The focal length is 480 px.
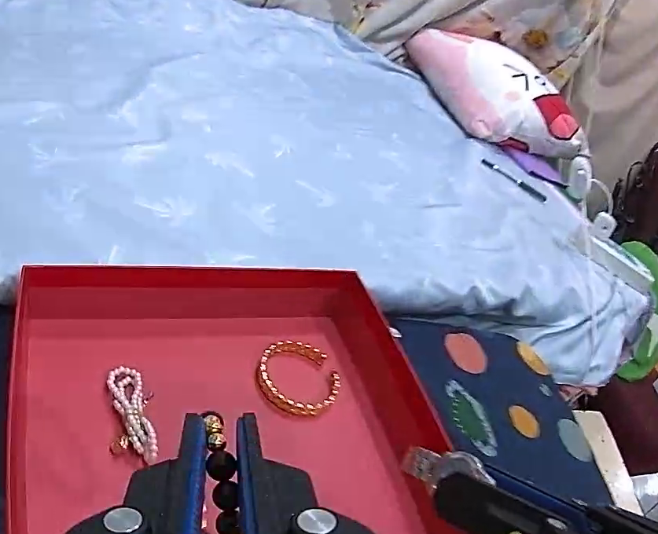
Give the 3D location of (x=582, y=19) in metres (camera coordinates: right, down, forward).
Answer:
(0.675, -0.619, 0.989)

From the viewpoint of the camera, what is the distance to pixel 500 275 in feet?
1.641

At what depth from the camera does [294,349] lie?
346mm

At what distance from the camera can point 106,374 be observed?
27.1 centimetres

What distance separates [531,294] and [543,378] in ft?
0.324

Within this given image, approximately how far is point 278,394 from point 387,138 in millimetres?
497

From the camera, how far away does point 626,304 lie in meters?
0.666

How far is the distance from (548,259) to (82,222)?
0.557m

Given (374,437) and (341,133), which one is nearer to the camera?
(374,437)

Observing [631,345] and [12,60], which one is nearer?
[12,60]

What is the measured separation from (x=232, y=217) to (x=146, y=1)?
66.8 cm

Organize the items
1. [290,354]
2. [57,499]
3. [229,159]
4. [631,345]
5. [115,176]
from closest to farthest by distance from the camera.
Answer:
[57,499] → [290,354] → [115,176] → [229,159] → [631,345]

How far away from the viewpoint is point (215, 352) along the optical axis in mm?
321

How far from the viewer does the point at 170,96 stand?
1.767ft

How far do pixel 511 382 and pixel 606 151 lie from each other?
3.357ft

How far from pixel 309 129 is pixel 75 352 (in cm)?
43.0

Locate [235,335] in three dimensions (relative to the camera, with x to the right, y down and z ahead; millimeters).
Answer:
(-66, 49, 338)

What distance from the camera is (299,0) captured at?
3.200ft

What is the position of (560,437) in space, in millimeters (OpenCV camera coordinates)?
(225, 150, 398)

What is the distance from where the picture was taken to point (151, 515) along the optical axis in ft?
0.239

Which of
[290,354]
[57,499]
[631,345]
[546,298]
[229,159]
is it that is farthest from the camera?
[631,345]

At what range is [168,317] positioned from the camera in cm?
32.0

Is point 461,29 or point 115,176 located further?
point 461,29
